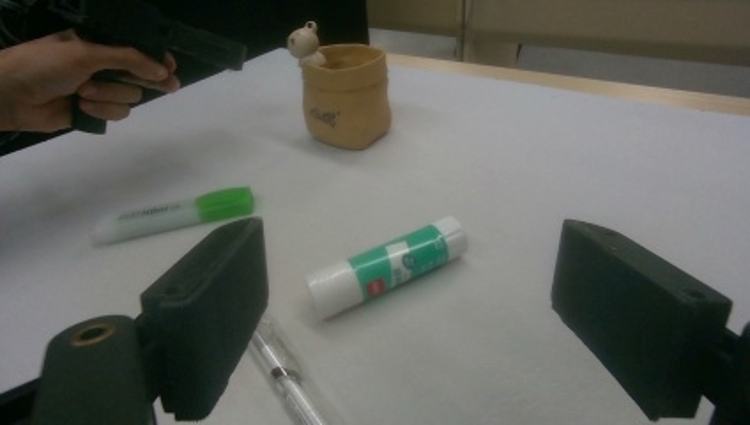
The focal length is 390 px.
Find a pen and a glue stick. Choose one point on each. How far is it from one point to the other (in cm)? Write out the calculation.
Pen: pixel (271, 351), depth ≈ 20.3 cm
Glue stick: pixel (359, 278), depth ≈ 20.9 cm
Difference in the image plane ≈ 6.0 cm
Depth difference = 20.9 - 20.3 = 0.6 cm
Total distance = sqrt(difference in the image plane^2 + depth difference^2) = sqrt(6.0^2 + 0.6^2) = 6.0 cm
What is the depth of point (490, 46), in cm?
188.1
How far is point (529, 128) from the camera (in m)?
0.361
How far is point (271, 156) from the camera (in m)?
0.369
